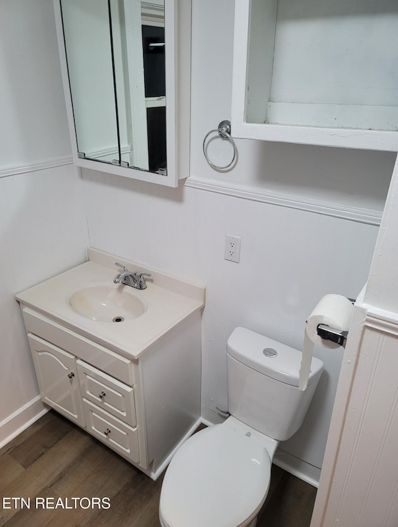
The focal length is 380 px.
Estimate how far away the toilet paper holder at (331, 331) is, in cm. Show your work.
Edges: (350, 298), (339, 346)
True size ≈ 10.6 cm
Size in the image = √((350 − 339)² + (346 − 298)²) = 49 px
Depth = focal length × true size ÷ size in the image = 380 × 10.6 ÷ 49 = 82.2 cm
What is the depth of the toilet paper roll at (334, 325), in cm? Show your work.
Edges: (327, 294), (303, 391)
True size ≈ 22.2 cm
Size in the image = √((327 − 303)² + (391 − 294)²) = 100 px
Depth = focal length × true size ÷ size in the image = 380 × 22.2 ÷ 100 = 84.4 cm
